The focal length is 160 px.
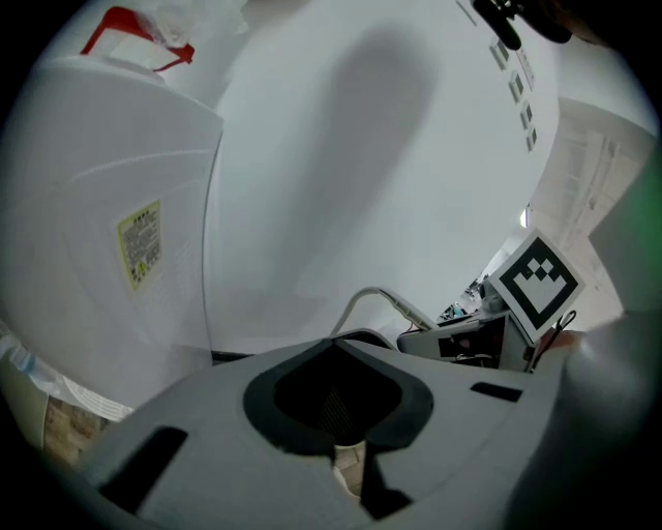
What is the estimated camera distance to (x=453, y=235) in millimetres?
447

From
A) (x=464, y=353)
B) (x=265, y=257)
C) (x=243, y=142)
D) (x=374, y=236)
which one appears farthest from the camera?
(x=374, y=236)

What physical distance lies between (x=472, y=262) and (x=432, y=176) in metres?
0.575

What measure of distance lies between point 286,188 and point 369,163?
16.6 cm

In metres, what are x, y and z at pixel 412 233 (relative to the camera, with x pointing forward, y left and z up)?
(0.397, -0.225, 0.087)

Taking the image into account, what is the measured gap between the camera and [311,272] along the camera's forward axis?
38.8 cm

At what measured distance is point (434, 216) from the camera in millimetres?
380

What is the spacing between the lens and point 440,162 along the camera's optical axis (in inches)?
11.18

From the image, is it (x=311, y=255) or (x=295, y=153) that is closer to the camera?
(x=295, y=153)

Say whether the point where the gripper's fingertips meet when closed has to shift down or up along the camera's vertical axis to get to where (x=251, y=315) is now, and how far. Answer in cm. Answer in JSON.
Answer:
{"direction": "down", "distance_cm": 9.9}

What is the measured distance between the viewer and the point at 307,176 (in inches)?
10.03

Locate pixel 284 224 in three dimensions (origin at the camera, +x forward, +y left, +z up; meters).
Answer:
(0.295, 0.090, 0.080)

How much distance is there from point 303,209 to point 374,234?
0.181m

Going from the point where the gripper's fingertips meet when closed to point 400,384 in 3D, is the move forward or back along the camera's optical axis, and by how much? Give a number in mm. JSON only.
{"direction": "back", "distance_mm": 56}

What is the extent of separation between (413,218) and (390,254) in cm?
11.3

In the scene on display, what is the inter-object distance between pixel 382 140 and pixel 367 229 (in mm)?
190

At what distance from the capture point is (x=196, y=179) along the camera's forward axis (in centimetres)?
15.7

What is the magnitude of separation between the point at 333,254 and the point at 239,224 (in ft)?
0.703

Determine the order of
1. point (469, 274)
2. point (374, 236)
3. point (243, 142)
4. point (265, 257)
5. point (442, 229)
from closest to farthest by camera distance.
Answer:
1. point (243, 142)
2. point (265, 257)
3. point (374, 236)
4. point (442, 229)
5. point (469, 274)

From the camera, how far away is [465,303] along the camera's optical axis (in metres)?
3.274

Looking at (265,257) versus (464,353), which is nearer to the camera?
(464,353)

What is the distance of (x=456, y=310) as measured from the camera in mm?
1797

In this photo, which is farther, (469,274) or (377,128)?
(469,274)

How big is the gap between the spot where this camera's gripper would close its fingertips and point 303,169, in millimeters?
265

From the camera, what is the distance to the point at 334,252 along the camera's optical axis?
36.7 cm

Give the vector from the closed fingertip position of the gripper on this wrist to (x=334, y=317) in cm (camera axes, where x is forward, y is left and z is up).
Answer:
(43.5, -0.6, -13.6)

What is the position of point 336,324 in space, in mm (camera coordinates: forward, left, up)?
(581, -23, -231)
